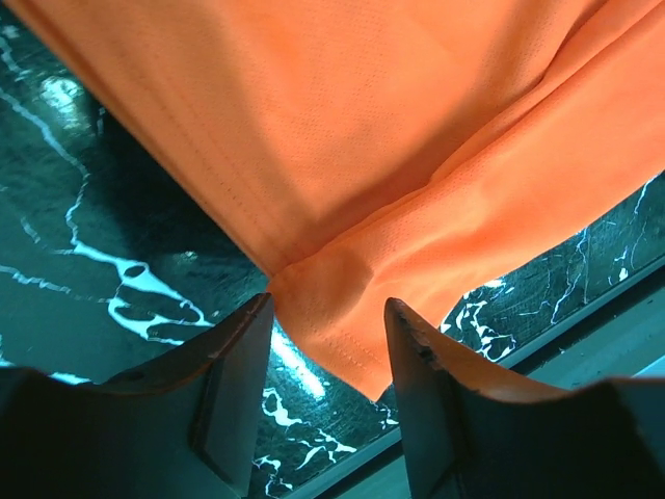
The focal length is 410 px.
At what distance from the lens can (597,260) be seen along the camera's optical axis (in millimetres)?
261

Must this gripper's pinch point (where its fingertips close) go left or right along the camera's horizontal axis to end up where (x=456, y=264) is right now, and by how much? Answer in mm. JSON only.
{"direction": "right", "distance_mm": 53}

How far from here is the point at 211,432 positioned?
75 millimetres

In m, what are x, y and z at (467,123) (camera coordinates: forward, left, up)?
(0.153, -0.050, 0.049)

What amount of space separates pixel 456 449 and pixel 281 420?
0.178m

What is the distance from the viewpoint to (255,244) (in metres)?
0.144

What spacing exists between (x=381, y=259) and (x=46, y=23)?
0.377 feet

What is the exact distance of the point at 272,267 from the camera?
15.0 centimetres

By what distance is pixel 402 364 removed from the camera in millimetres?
117

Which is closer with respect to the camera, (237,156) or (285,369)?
(237,156)

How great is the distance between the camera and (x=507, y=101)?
0.151m

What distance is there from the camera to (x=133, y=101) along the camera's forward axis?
111 mm

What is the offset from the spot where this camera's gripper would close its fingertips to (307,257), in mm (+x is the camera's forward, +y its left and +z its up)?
(2, 8, 18)

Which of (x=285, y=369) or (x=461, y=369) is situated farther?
(x=285, y=369)

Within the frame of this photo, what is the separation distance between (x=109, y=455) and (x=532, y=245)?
188mm

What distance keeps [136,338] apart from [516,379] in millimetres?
142

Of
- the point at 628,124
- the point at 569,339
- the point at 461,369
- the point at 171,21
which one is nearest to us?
the point at 461,369

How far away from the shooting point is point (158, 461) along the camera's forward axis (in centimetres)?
5.8

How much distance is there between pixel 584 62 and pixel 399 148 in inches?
3.08

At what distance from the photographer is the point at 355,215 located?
0.501 feet

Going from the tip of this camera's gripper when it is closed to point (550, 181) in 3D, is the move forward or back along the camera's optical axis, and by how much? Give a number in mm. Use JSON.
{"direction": "forward", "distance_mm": 29}

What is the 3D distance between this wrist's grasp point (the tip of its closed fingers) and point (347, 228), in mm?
30

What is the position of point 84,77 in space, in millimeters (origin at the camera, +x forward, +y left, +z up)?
(107, 67, 47)

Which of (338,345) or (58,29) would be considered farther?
(338,345)

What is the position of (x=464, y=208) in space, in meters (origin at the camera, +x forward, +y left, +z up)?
(0.153, -0.049, 0.017)

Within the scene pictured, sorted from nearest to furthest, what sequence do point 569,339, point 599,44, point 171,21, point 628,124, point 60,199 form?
point 171,21, point 60,199, point 599,44, point 628,124, point 569,339
